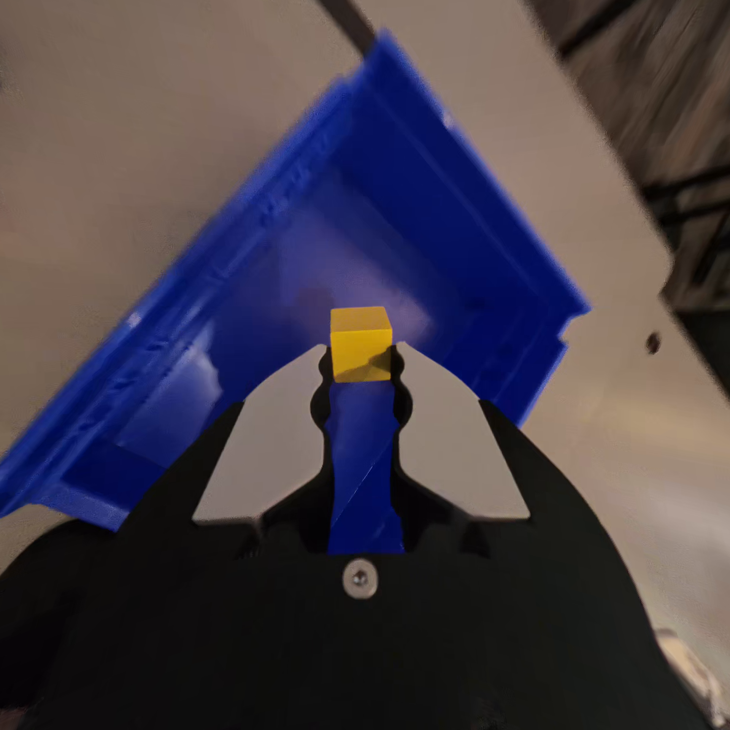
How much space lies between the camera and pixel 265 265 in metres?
0.231

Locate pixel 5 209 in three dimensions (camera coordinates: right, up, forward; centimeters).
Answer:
(-21.0, 9.1, 17.9)

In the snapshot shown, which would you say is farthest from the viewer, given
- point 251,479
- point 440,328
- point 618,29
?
point 618,29

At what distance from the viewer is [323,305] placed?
25.1 centimetres

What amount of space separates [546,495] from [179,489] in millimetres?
82

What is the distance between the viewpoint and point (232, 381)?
0.764ft

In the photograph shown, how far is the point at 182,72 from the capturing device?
0.203 m

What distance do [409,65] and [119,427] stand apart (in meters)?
0.271

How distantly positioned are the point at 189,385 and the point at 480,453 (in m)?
0.214

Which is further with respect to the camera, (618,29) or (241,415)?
(618,29)

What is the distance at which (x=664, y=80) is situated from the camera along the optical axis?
4.756 feet

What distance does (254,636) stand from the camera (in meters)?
0.044

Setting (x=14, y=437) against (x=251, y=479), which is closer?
(x=251, y=479)

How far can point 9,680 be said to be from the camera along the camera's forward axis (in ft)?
0.624

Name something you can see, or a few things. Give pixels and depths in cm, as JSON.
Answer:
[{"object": "yellow cube", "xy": [360, 341], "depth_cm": 12.5}, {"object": "blue box", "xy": [454, 205], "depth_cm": 20.8}]

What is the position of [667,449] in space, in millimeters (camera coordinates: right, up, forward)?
(516, -143, 522)

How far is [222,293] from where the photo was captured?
0.729ft

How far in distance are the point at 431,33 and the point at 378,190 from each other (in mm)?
161
